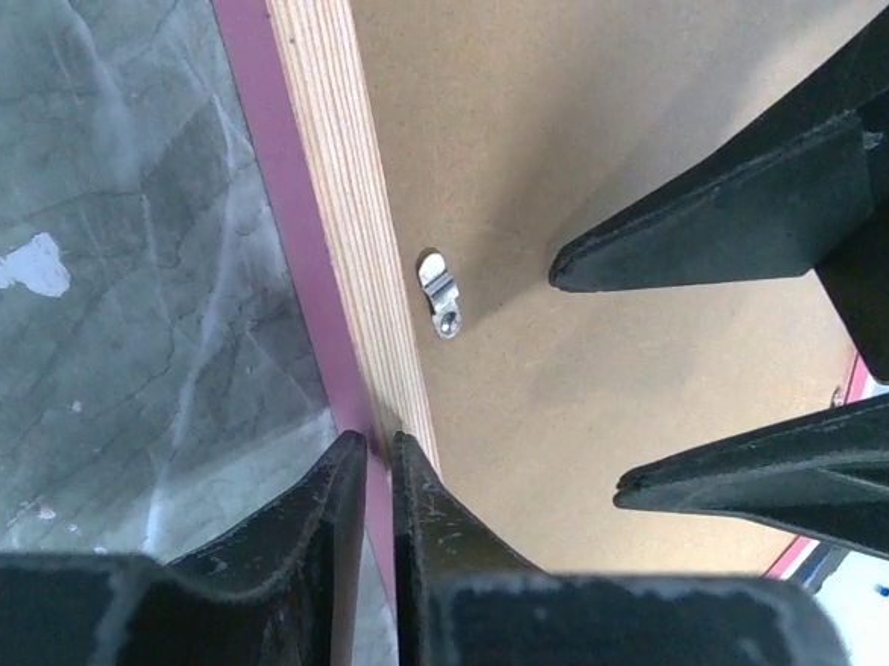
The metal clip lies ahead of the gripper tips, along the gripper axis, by 3.1 centimeters.
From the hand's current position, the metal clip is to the right.
